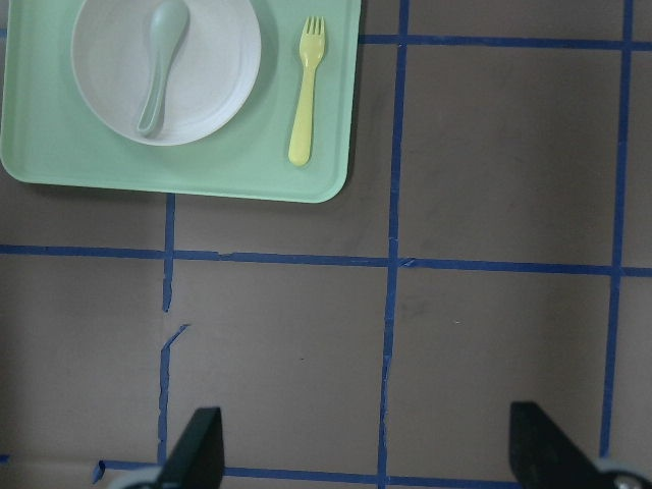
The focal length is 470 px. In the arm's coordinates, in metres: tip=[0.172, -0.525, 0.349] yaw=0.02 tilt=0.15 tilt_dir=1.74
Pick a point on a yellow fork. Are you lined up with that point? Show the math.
Yellow fork: at (313, 38)
Where the gripper would land: (350, 312)
Gap right in the image ~ -0.031 m
Gap up in the image ~ 0.291 m
Image right, in the arm's axes = (cos(yaw), sin(yaw)) = (cos(0.02), sin(0.02)) = (1.000, 0.020)
Image up, in the arm's axes = (-sin(yaw), cos(yaw)) = (-0.020, 1.000)
Move = gap right * image right + gap up * image up = -0.031 * (1.000, 0.020) + 0.291 * (-0.020, 1.000) = (-0.037, 0.290) m
New position = tip + move = (0.172, -0.525) + (-0.037, 0.290) = (0.135, -0.235) m
Distance to move = sqrt((-0.037)**2 + 0.290**2) = 0.292 m
Lined up (within 0.02 m)? 0.292 >= 0.02, so no
